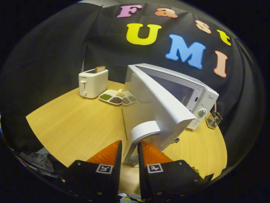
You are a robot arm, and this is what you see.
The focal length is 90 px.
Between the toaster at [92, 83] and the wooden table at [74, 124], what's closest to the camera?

the wooden table

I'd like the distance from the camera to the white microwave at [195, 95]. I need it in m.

0.322 m

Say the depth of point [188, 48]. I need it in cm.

54.9 cm

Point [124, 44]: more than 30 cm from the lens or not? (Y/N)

Y

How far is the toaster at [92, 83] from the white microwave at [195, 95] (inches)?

20.2 in

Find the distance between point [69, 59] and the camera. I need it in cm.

64.5 cm

